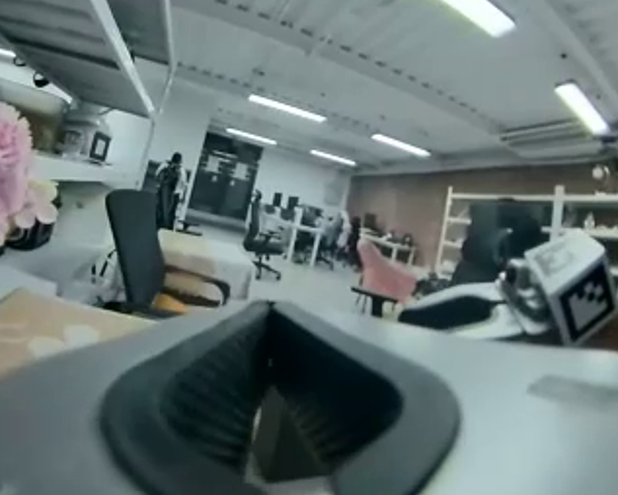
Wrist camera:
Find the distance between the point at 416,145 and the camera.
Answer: 15.9 ft
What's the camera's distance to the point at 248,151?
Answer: 14.3 ft
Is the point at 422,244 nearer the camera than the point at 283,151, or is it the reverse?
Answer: The point at 283,151
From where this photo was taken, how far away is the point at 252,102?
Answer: 13.5 ft
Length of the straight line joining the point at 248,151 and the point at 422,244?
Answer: 11.2 ft
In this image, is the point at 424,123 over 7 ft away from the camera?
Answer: Yes
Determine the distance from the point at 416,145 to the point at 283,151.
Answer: 7.6 ft
